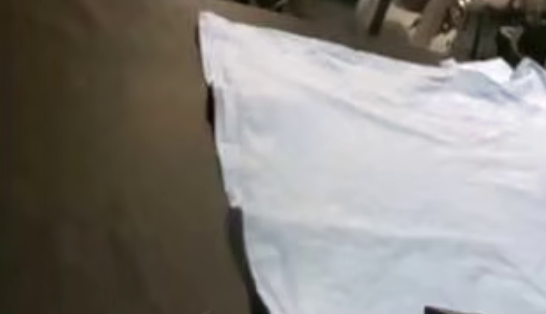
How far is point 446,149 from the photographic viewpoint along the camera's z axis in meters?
0.511

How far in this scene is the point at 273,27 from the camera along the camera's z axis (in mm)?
647

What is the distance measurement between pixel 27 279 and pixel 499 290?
28.0cm

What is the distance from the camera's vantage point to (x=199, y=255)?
0.319m

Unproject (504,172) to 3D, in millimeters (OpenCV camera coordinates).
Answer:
(210, 14, 512)

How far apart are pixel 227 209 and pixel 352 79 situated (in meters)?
0.263

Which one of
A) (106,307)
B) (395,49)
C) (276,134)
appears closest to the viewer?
(106,307)

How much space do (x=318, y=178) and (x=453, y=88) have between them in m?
0.301

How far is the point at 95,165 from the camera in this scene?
0.358 meters

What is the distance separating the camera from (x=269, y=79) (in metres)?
0.519

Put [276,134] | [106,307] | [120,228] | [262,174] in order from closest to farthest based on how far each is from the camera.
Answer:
[106,307] → [120,228] → [262,174] → [276,134]

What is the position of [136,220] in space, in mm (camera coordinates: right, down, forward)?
(-77, 36, 328)

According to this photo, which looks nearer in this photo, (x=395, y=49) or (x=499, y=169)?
(x=499, y=169)

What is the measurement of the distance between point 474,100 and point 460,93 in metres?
0.018

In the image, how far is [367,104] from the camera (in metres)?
0.536

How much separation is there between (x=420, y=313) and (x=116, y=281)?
169 millimetres

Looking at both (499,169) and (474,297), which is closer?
(474,297)

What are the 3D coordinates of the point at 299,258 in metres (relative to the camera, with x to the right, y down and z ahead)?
(0.016, 0.060, 0.335)

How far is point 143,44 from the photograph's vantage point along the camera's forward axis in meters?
0.512

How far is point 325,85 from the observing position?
0.542 meters

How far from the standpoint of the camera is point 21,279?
27.1cm

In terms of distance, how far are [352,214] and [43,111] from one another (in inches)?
8.50

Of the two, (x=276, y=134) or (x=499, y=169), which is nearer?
(x=276, y=134)
